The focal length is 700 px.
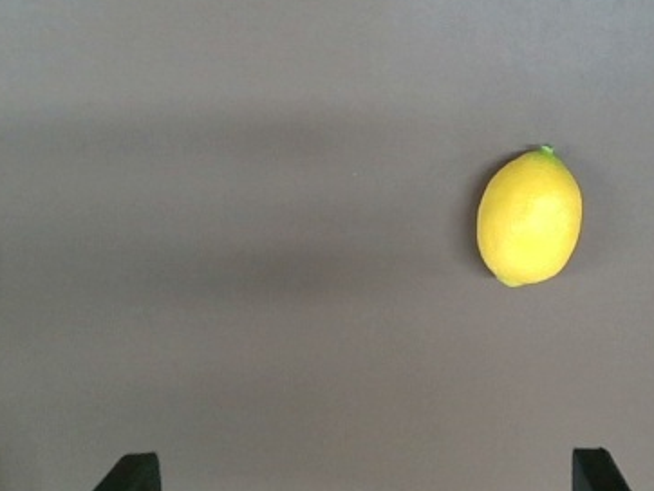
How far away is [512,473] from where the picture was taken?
527 mm

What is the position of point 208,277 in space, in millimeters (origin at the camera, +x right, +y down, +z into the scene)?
(-84, 22, 522)

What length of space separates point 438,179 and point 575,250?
10.9 centimetres

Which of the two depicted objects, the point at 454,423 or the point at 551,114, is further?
the point at 454,423

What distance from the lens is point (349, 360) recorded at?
0.522 m

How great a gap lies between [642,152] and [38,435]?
0.499 meters

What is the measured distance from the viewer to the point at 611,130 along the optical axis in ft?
1.470

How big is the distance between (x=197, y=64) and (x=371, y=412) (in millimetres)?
280

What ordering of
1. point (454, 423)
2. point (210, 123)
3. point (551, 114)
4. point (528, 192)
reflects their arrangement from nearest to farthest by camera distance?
1. point (528, 192)
2. point (551, 114)
3. point (210, 123)
4. point (454, 423)

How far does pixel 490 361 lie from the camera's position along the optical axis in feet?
1.659

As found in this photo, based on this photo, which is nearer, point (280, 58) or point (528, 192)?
point (528, 192)

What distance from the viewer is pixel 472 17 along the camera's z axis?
44.3 cm

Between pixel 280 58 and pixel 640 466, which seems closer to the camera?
pixel 280 58

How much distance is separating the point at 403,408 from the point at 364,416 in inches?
1.20

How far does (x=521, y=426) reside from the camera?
0.516m

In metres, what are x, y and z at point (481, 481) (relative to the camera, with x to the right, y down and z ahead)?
(0.118, 0.180, 0.533)

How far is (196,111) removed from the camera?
49.0cm

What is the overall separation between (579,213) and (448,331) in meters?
0.135

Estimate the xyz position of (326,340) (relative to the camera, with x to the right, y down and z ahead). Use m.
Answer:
(0.001, 0.069, 0.521)

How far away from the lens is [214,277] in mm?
521

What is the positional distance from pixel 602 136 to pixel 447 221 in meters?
0.121

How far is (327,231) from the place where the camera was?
1.636 feet

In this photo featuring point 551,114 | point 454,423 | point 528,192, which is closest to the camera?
point 528,192
